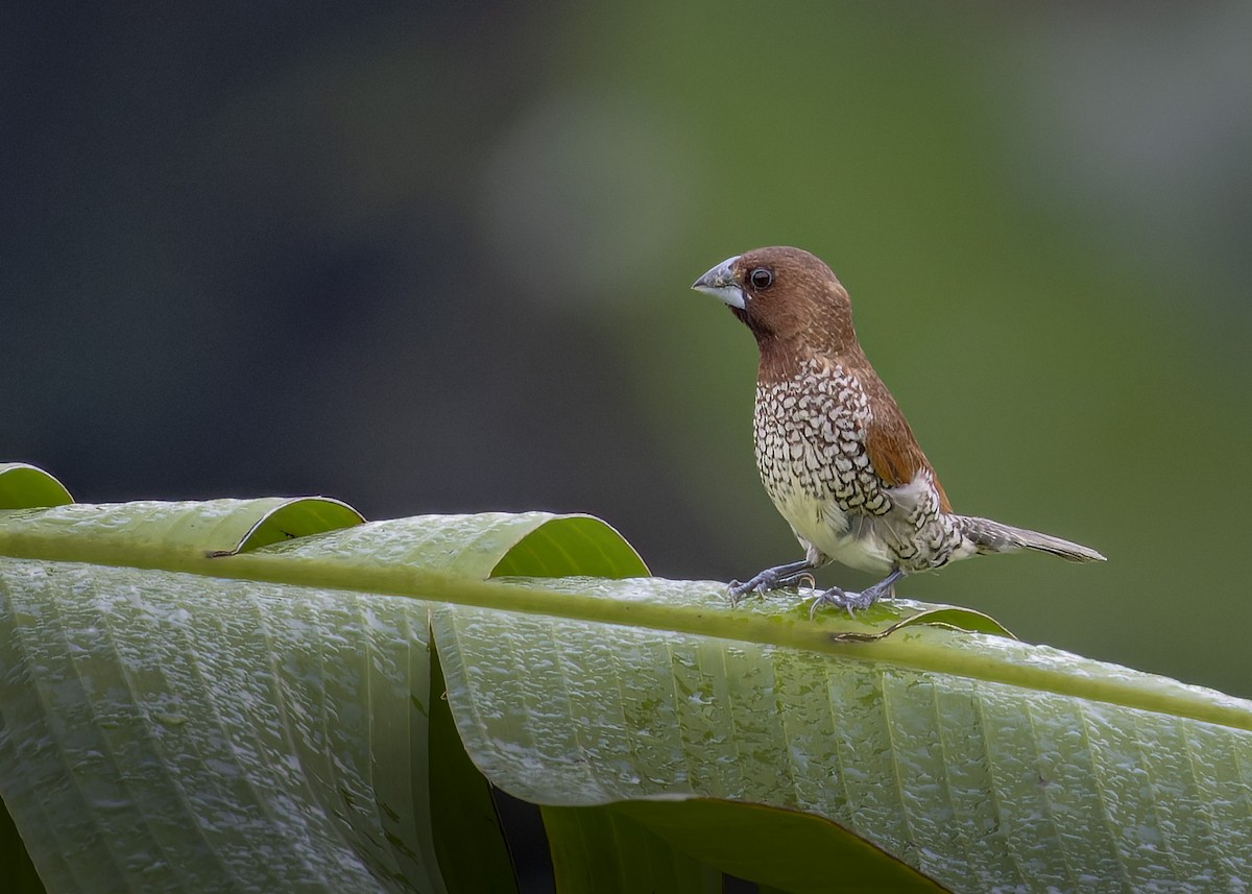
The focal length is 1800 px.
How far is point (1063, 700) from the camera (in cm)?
29.5
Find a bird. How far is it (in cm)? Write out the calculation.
Position in the image: (841, 441)
Edge pixels: (737, 257), (916, 569)
Span in the image = sqrt((916 - 737)**2 + (569 - 257)**2) = 360 px
Real span ~ 7.9 cm
Distance = focal length * real span / span in the image = 1800 * 7.9 / 360 = 39.5 cm
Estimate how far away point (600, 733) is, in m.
0.298
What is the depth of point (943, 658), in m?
0.301
